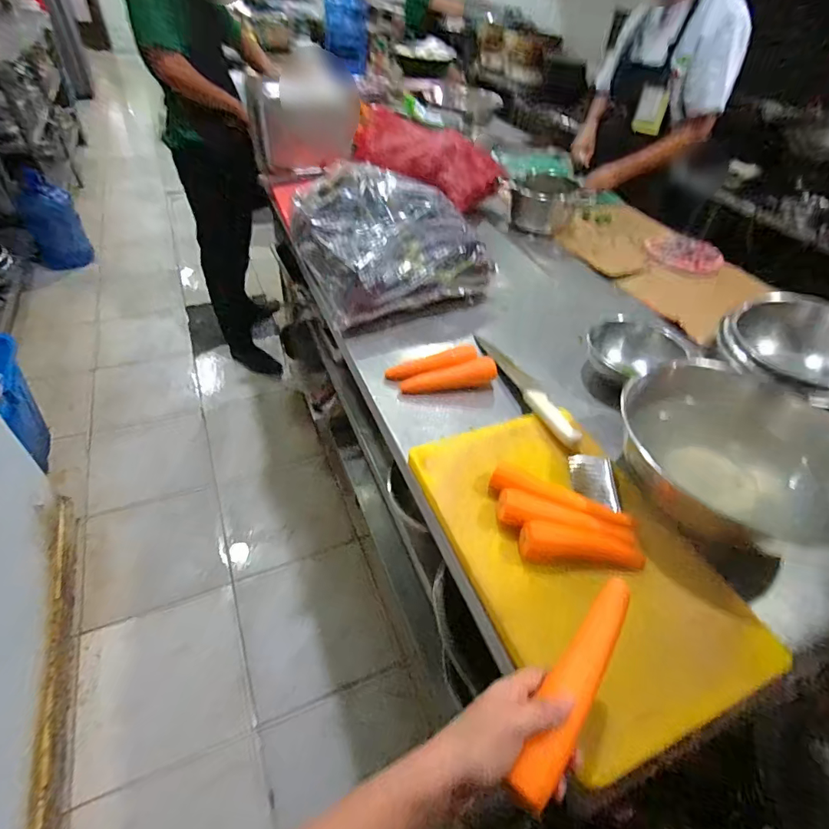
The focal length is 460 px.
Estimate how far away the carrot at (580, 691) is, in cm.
38.1
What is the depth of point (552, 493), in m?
0.631
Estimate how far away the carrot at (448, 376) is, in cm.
86.6
